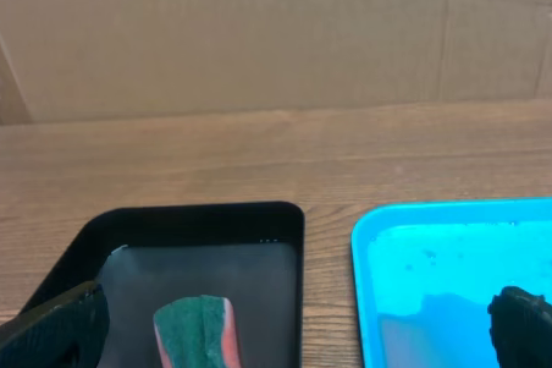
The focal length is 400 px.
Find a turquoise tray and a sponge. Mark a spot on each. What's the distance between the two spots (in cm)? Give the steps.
Turquoise tray: pixel (519, 247), depth ≈ 32.8 cm
Sponge: pixel (199, 334), depth ≈ 24.8 cm
Offset in the image plane ≈ 24.8 cm
Depth offset = 32.8 - 24.8 = 8.0 cm
Distance = sqrt(offset in the image plane^2 + depth offset^2) = sqrt(24.8^2 + 8.0^2) = 26.1 cm
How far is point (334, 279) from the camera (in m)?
0.318
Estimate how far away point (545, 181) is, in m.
0.409
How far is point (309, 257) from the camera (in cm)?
34.2
